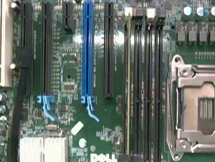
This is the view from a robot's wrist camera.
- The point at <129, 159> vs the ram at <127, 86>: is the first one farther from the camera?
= nope
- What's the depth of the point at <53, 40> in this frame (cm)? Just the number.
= 21.0
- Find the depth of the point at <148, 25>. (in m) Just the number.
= 0.199
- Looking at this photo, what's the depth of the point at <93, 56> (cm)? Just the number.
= 20.4
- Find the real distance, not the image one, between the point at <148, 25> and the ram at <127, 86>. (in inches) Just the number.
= 2.4
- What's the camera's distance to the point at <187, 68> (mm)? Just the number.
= 193
